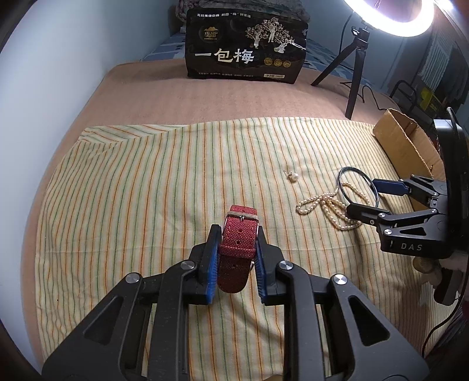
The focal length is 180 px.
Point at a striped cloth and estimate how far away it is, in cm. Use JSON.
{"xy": [132, 196], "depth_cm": 15.6}
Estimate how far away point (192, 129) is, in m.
0.211
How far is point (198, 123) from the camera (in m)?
0.226
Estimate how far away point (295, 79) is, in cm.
33.2
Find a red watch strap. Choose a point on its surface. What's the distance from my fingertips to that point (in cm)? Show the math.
Where the fingertips would meet: at (234, 232), depth ≈ 13.1 cm
Red watch strap: at (236, 251), depth ≈ 9.2 cm
Ahead = object depth - fingertip depth = 9.2 - 13.1 = -3.9 cm
Right of the fingertips ≈ 0.1 cm
Down from the fingertips ≈ 0.1 cm
Distance = √(ahead² + right² + down²) = √((-3.9)² + 0.1² + 0.1²) = 3.9 cm
